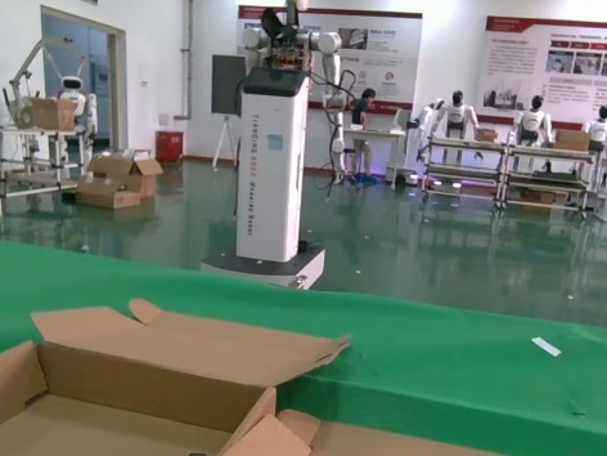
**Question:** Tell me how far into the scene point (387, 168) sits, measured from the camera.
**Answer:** Estimated at 6.50 m.

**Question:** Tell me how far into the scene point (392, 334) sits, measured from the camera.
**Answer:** Estimated at 0.67 m.

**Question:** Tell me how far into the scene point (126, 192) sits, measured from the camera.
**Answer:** Estimated at 5.11 m.

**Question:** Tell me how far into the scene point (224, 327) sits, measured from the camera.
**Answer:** Estimated at 0.68 m.

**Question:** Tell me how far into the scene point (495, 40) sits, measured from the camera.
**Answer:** Estimated at 6.20 m.

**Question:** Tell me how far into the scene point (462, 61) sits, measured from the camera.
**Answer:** Estimated at 6.34 m.

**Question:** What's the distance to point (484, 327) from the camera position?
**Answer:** 0.69 m, roughly.

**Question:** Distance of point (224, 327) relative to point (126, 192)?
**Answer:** About 4.73 m.

